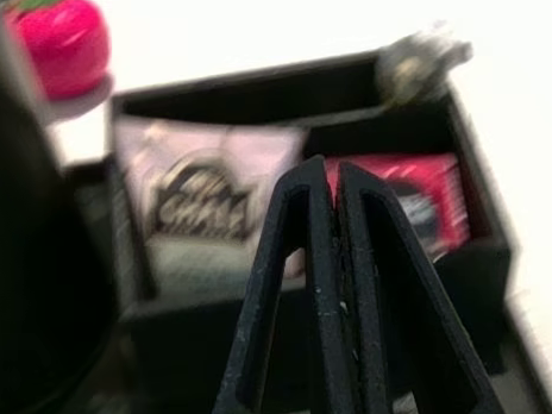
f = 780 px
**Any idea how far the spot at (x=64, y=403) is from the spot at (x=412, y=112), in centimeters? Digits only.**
21.1

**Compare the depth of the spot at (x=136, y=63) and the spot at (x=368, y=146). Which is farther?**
spot at (x=136, y=63)

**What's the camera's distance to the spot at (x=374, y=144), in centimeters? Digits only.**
37.7

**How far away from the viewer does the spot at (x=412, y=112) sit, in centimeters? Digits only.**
36.9

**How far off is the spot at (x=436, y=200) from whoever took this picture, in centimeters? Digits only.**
36.1

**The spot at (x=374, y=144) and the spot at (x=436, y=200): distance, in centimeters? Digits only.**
4.2

